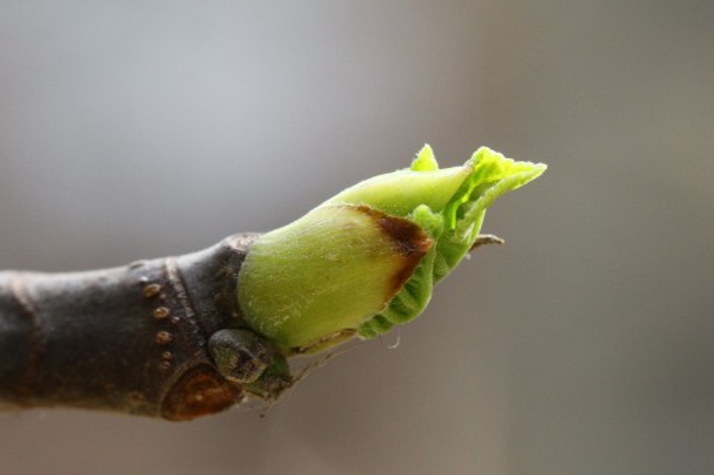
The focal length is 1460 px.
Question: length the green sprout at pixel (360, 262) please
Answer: Approx. 1 inch.

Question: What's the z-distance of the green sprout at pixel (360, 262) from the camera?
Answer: Approx. 4 inches.

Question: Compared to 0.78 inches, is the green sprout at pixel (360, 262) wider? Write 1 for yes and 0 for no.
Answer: 0

